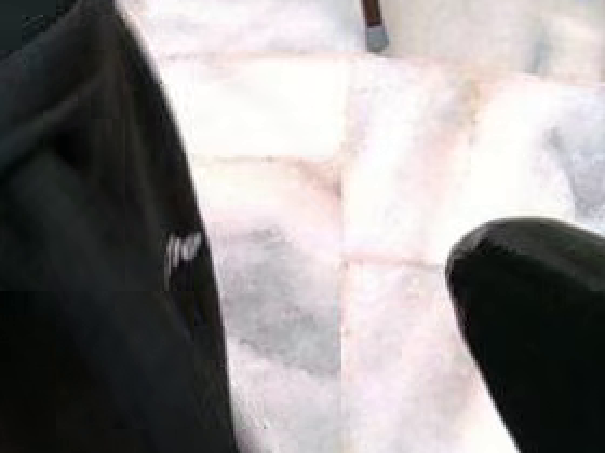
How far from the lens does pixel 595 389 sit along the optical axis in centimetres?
7.9

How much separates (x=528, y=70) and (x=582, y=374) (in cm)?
99.4

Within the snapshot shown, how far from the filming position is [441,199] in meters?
0.953

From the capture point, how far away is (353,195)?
3.109 feet

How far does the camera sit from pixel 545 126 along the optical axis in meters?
1.000

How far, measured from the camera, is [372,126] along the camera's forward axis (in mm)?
987

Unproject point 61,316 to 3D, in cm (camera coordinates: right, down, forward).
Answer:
(-2.5, 1.0, 9.0)

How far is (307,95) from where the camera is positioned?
99.8 centimetres

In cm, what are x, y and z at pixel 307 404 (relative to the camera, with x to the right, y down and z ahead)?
(0.5, 17.3, 84.9)

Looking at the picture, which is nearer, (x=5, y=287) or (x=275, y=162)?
(x=5, y=287)

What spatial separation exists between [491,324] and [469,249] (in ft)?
0.034

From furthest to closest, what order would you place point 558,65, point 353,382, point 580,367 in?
1. point 558,65
2. point 353,382
3. point 580,367

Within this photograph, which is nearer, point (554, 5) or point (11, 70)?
point (11, 70)

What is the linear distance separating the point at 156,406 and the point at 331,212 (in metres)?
0.850

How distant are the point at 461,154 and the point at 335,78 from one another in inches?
6.48

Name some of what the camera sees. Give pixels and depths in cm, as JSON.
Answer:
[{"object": "black garment", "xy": [44, 281], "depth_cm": 9.0}]

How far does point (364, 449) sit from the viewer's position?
2.733 feet

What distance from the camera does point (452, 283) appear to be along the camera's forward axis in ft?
0.354
